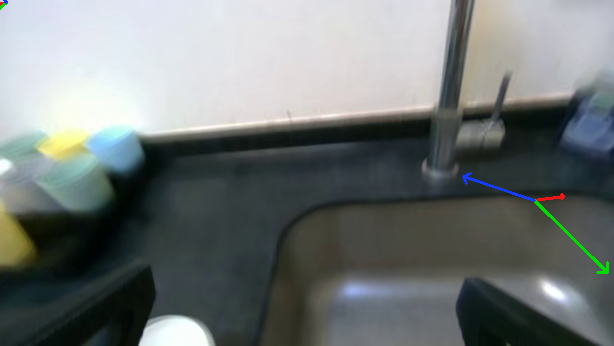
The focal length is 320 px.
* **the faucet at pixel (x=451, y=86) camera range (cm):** 38.9
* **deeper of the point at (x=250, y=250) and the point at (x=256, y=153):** point at (x=256, y=153)
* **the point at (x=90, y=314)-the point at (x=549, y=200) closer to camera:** point at (x=90, y=314)
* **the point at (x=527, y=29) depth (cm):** 43.6
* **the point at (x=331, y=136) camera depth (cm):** 53.4
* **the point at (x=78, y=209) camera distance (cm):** 44.2
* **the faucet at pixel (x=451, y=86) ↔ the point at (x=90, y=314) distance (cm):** 41.8
